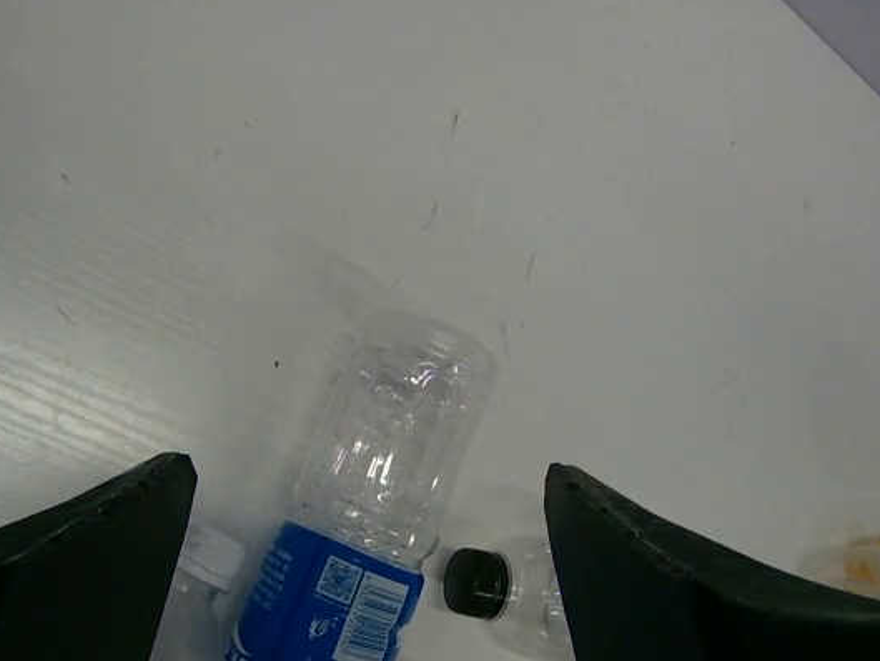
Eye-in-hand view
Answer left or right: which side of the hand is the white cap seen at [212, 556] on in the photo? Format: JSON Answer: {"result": "left"}
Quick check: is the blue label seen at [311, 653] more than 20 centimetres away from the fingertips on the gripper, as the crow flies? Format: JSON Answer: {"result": false}
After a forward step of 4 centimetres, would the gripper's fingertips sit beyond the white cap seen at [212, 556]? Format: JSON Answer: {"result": true}
